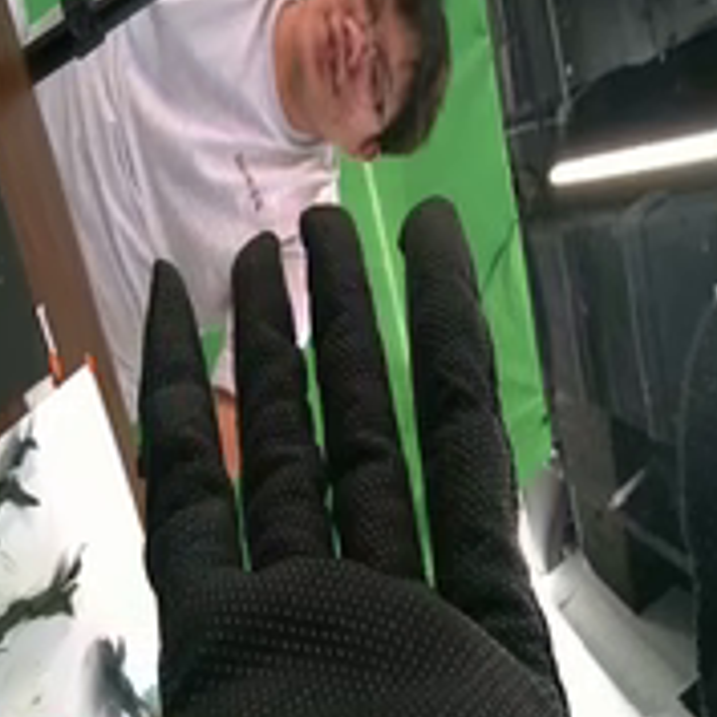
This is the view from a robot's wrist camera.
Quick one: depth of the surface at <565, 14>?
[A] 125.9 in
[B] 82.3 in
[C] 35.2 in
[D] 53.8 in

[B]

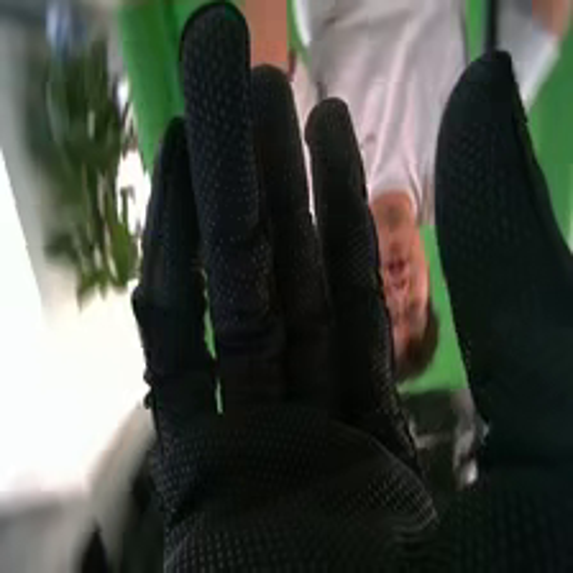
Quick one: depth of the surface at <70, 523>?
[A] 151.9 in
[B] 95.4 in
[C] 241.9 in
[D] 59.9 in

[B]

